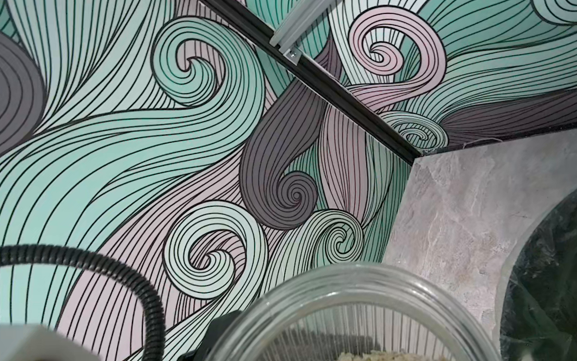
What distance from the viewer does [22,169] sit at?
20.79 inches

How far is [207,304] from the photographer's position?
0.60 m

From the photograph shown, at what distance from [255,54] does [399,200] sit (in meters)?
0.45

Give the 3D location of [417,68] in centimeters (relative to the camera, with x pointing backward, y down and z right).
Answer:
(-52.9, -18.0, 22.6)

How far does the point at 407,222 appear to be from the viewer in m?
0.63

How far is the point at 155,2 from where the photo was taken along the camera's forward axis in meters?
0.61

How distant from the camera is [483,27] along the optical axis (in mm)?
401

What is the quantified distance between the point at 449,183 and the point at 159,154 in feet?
1.75

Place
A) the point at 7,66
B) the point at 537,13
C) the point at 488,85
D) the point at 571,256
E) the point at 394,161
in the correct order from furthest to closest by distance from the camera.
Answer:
the point at 394,161, the point at 7,66, the point at 488,85, the point at 537,13, the point at 571,256

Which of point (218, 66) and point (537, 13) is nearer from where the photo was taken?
point (537, 13)

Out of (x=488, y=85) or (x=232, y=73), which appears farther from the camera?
(x=232, y=73)

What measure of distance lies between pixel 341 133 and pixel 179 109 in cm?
32.8

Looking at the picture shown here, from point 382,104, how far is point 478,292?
40.7 centimetres

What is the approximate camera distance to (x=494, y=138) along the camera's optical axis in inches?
21.72

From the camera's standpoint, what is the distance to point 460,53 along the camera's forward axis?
456 mm

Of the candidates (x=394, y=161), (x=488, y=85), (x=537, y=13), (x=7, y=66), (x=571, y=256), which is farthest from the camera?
(x=394, y=161)

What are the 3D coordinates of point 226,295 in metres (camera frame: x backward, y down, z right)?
(-0.610, 0.206, -0.112)

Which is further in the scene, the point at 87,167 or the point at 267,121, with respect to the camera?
the point at 267,121

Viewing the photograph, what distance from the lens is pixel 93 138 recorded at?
559 millimetres

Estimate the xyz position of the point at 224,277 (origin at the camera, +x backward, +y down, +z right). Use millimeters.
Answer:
(-611, 173, -114)

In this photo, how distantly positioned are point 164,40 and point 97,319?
17.28 inches

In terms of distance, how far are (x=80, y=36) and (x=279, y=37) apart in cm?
29.7

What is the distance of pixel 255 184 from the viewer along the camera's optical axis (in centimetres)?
64.4
